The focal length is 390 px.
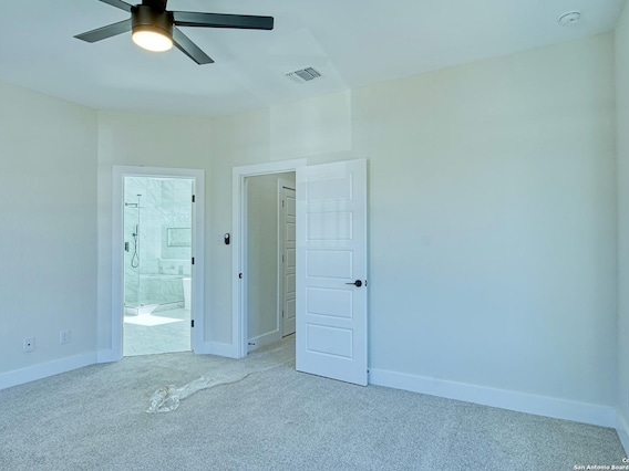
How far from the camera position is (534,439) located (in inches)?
99.2

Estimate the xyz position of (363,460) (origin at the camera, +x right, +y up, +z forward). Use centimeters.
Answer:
(29, -132, 229)

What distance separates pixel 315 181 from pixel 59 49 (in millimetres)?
2300

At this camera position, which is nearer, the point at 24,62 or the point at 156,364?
the point at 24,62

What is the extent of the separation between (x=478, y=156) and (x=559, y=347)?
155 cm

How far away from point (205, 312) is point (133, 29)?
10.6 feet

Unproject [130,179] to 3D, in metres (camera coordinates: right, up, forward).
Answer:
(-3.42, 1.04, 7.25)

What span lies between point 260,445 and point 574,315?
92.2 inches

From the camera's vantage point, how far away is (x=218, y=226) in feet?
15.1

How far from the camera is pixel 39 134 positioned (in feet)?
12.5

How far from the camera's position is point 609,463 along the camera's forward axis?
2230 millimetres

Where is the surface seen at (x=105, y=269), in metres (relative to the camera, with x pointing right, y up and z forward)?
(-2.31, -0.37, 4.32)

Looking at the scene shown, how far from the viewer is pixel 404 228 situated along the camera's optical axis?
11.3ft

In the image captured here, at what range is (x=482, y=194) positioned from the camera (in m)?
3.13

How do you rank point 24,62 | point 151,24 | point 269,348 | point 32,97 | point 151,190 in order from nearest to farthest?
point 151,24 < point 24,62 < point 32,97 < point 269,348 < point 151,190

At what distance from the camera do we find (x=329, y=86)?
366 centimetres

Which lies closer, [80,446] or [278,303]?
[80,446]

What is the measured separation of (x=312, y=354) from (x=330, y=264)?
0.91 m

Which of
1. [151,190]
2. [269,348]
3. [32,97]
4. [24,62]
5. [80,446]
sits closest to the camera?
[80,446]

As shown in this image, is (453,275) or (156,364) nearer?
(453,275)

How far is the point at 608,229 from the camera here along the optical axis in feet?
8.87

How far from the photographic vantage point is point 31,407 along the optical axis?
10.0 feet

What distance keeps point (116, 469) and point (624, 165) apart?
358 centimetres
